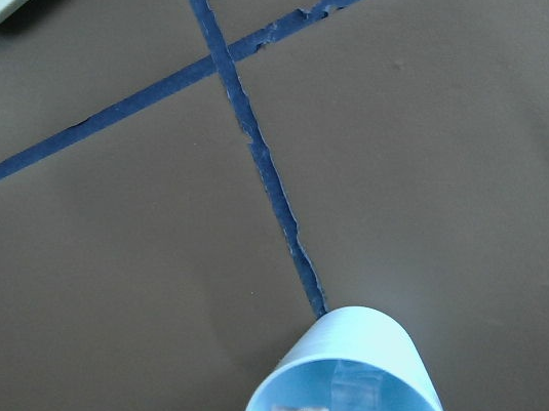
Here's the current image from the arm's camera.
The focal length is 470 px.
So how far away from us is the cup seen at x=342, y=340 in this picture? 0.184 meters.
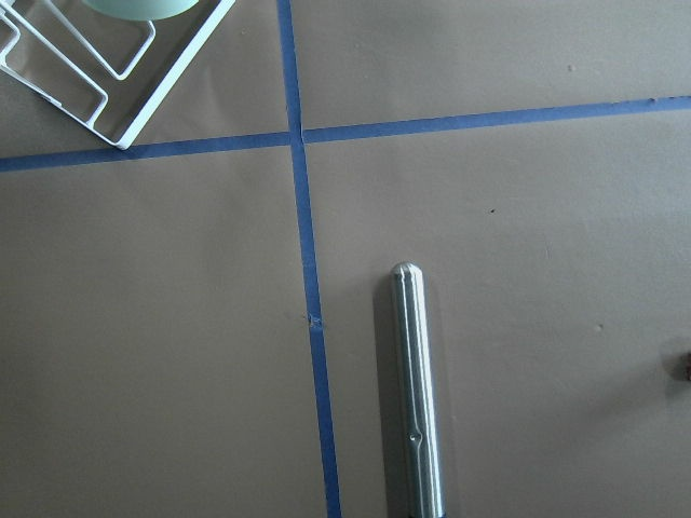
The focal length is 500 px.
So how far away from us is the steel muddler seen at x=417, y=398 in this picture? 0.343 meters.
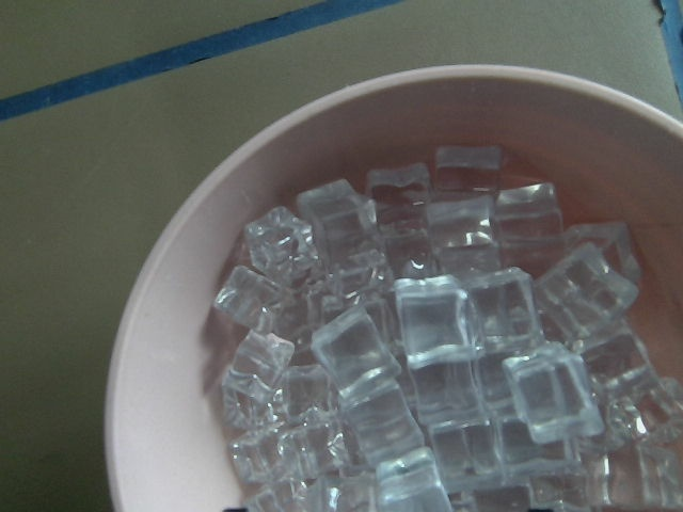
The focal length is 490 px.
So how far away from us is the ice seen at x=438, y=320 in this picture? 0.170 meters.
